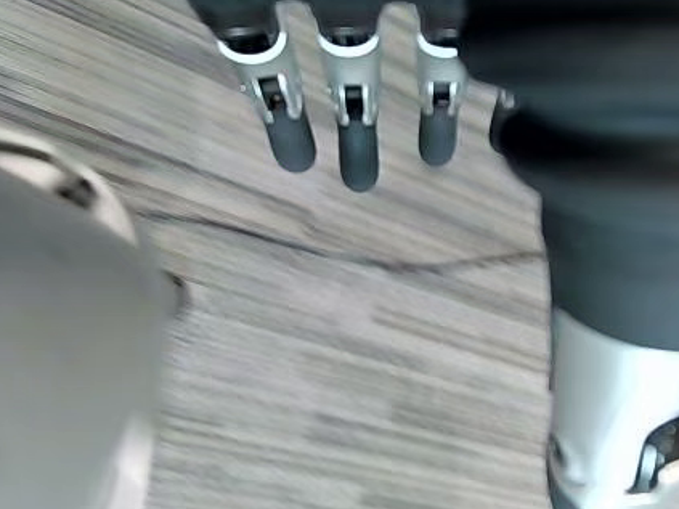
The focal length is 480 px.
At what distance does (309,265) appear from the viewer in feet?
1.934

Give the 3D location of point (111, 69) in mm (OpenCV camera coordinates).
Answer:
(-231, -190, 545)

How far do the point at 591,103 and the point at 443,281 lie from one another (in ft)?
1.898

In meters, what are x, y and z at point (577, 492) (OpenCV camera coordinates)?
(0.088, 0.089, 0.171)

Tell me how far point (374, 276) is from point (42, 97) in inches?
15.28

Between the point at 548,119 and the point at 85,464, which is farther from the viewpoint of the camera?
the point at 85,464

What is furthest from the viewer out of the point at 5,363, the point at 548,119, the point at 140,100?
the point at 140,100

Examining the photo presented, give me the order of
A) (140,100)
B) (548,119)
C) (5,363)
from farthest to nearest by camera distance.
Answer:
(140,100) > (5,363) > (548,119)

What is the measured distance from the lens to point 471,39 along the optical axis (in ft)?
0.227

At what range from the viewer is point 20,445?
12.9 cm

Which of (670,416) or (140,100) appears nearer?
(670,416)

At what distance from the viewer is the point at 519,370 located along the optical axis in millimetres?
652

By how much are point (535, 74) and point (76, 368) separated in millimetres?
136

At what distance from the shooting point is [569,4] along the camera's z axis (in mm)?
58

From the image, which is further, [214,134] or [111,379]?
[214,134]

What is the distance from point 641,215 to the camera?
0.077 meters

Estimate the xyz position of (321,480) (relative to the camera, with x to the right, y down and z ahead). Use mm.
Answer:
(-19, 271, 589)

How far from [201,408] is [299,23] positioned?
0.455 m

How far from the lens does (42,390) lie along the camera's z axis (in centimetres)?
13.3

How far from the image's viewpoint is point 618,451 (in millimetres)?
150

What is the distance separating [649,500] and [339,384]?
0.453 meters

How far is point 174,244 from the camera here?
21.92 inches

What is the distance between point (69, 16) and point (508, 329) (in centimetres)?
61.7
